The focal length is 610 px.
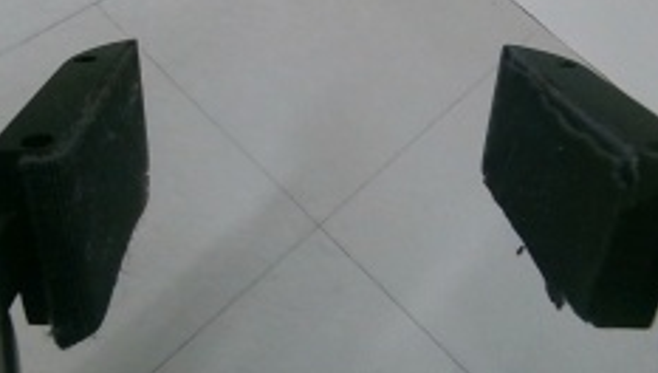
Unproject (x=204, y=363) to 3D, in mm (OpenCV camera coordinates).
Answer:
(-25, 36, 125)

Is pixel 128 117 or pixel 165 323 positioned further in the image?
pixel 165 323

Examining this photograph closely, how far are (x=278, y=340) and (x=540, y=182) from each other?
63 mm

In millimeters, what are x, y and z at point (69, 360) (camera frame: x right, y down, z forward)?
(-52, 35, 120)

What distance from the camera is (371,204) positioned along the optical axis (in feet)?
0.493

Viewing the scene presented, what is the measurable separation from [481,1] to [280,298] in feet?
0.382

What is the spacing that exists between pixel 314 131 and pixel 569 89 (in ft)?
0.244

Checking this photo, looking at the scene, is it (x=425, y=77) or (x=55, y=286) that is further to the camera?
(x=425, y=77)

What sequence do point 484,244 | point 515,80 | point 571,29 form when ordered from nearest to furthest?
point 515,80, point 484,244, point 571,29

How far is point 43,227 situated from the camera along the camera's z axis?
73 millimetres

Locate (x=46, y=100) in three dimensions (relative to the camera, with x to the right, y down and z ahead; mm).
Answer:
(-40, -12, 83)

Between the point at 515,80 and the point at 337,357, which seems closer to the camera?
the point at 515,80

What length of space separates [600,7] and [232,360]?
6.31 inches

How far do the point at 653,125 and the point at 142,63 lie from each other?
0.120 m

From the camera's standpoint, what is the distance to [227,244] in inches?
5.42

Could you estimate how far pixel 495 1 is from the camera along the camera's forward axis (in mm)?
194

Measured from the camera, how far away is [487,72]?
179 mm

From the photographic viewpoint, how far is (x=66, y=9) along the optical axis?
160 millimetres

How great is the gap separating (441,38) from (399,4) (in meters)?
0.017

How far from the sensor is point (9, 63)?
14.8 cm

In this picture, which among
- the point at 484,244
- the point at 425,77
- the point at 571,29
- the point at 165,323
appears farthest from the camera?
the point at 571,29

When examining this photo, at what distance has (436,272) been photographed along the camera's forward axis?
0.477 ft

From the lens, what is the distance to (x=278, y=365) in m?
0.128
